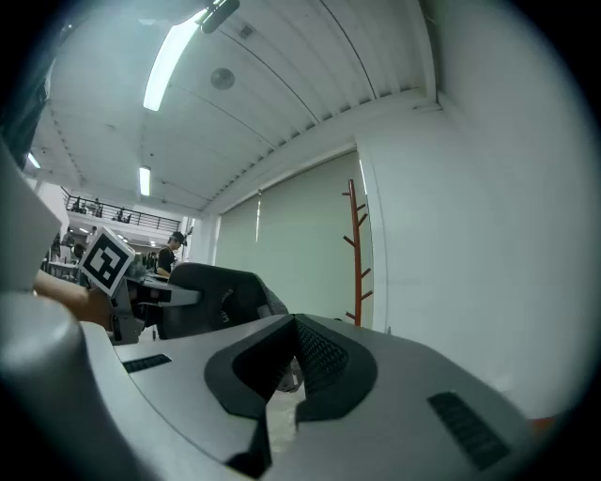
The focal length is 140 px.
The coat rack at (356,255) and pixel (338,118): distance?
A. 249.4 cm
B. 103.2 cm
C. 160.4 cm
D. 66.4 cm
C.
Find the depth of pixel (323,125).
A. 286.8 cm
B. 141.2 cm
B.
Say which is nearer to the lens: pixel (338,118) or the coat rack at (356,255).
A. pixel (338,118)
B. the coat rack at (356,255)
B.
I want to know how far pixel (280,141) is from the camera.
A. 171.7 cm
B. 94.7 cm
A.
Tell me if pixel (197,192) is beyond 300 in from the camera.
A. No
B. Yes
A.
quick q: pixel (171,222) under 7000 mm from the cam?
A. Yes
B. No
A.
